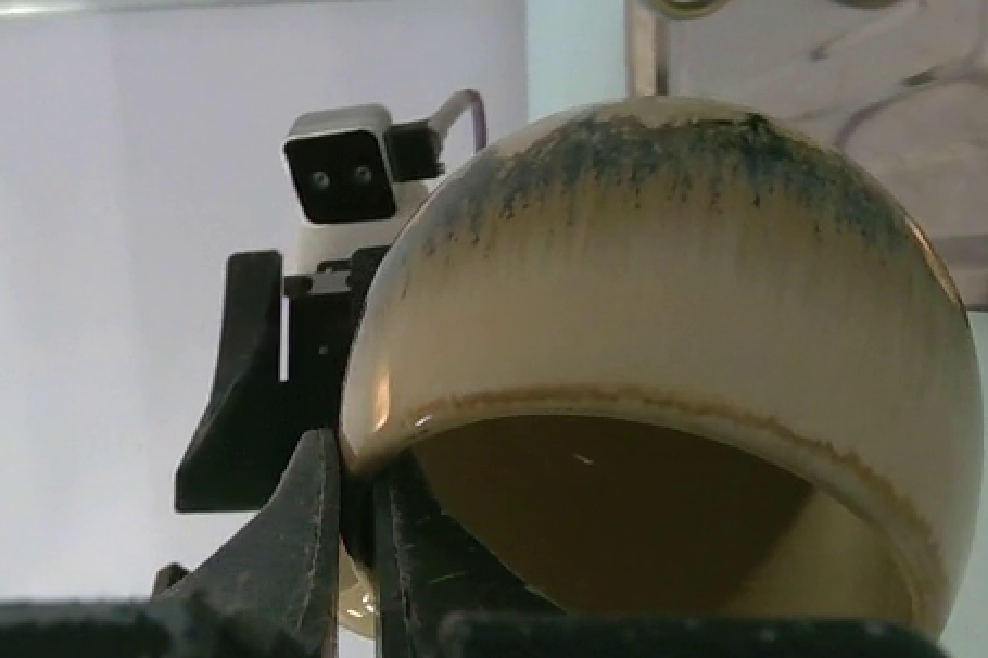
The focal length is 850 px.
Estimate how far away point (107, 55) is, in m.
0.920
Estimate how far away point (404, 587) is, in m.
0.080
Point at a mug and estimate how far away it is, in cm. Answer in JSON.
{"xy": [665, 350], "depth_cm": 10.0}
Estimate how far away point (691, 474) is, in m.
0.162
